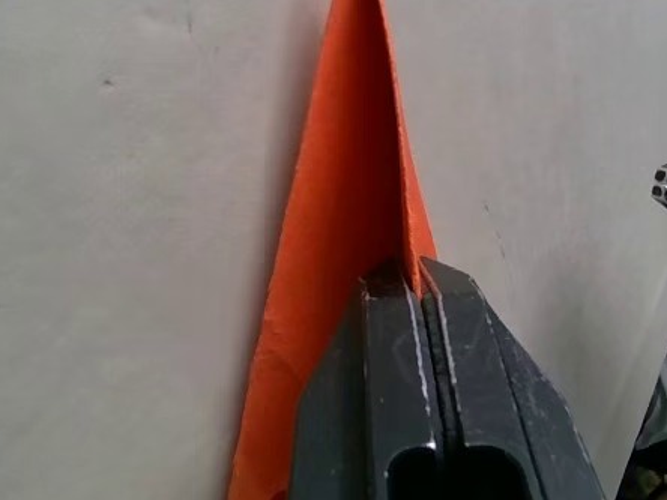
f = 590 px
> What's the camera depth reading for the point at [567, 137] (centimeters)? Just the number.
18.9
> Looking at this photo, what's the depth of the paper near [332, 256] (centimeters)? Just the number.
9.2
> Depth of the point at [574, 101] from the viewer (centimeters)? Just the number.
19.0
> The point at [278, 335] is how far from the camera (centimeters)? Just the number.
9.0
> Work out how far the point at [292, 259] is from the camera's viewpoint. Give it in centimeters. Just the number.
9.1
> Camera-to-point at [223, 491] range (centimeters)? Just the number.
9.3
